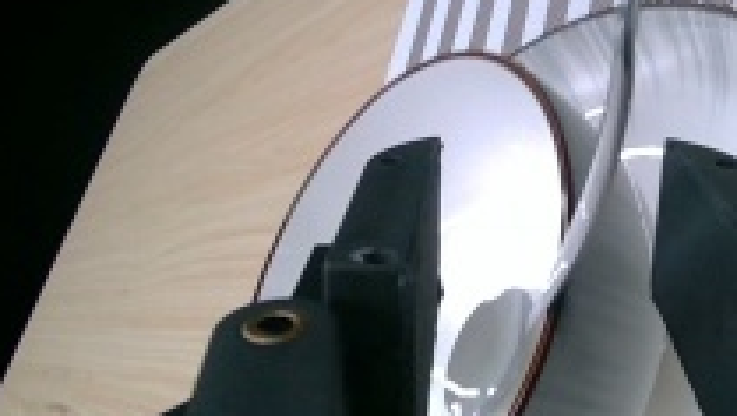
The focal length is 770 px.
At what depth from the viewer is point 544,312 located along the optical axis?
127mm

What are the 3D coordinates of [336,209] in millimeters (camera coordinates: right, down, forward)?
(-8, 0, 217)

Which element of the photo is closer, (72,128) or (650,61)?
(650,61)

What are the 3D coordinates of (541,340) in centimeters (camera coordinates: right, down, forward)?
(2.9, 2.2, 12.6)

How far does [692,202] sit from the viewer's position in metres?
0.086

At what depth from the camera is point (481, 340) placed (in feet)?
0.687

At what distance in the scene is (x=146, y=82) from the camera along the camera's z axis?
775 millimetres

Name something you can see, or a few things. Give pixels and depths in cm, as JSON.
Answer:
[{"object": "bowl", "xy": [470, 146], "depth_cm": 19.4}, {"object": "spoon handle", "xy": [604, 135], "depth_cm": 14.2}]

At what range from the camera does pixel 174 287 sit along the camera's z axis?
0.489 meters

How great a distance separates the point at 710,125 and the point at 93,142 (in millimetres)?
1263

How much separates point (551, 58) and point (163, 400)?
30.1 cm

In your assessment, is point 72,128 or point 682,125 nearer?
point 682,125

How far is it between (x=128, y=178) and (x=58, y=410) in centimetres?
19.9

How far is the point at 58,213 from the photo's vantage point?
1305 mm

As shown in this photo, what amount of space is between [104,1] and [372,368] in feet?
4.517

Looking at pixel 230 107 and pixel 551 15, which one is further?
pixel 230 107

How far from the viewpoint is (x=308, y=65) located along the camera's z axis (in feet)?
1.513

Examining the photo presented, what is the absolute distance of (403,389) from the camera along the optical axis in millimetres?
79
